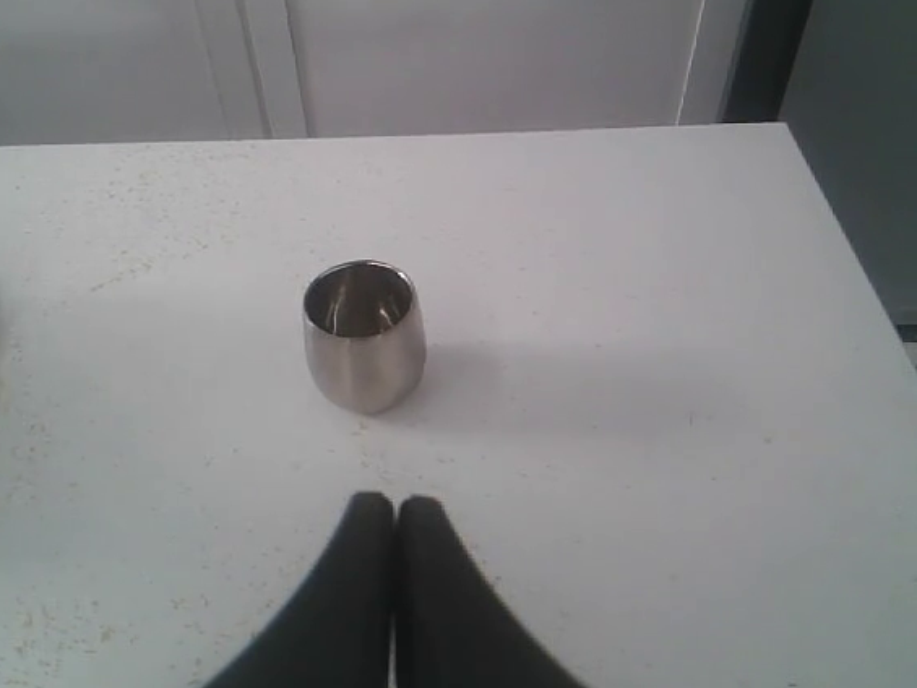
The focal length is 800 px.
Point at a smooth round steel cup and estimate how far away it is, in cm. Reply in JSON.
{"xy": [362, 318], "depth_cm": 50.3}
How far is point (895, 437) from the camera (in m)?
0.460
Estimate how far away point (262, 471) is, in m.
0.479
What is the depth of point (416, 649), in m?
0.080
